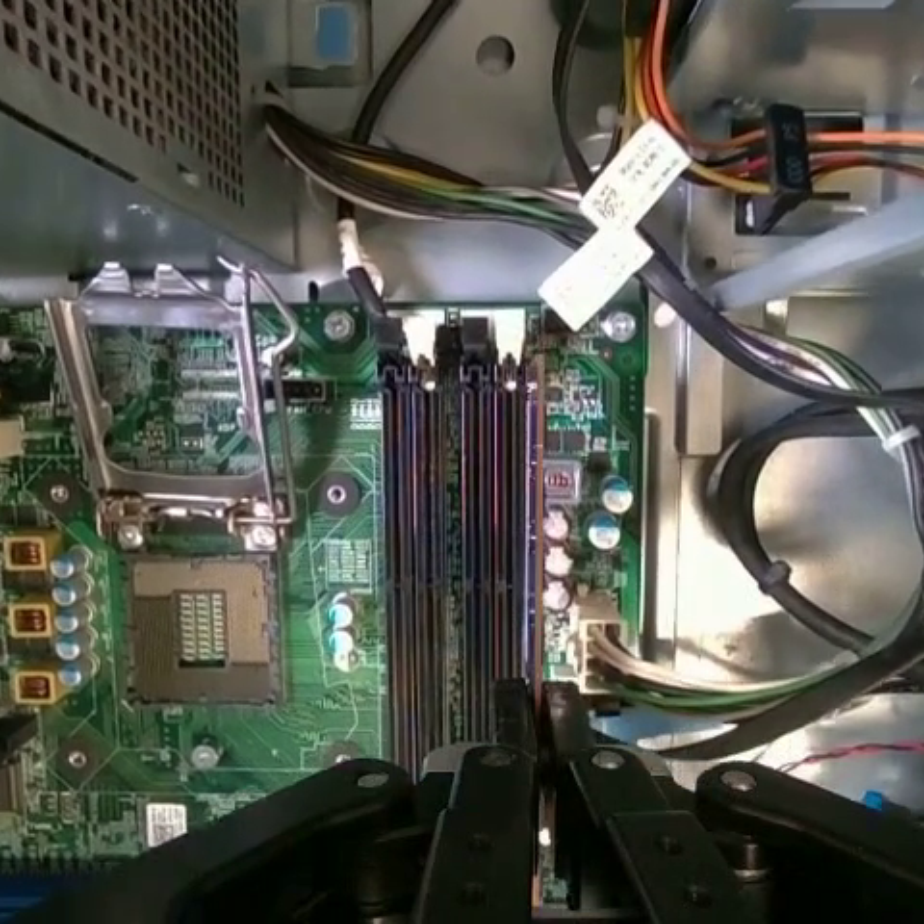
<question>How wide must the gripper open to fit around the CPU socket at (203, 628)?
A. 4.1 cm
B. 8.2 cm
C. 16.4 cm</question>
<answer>A.</answer>
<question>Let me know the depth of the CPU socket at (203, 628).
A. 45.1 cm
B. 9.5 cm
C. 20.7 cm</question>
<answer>C.</answer>
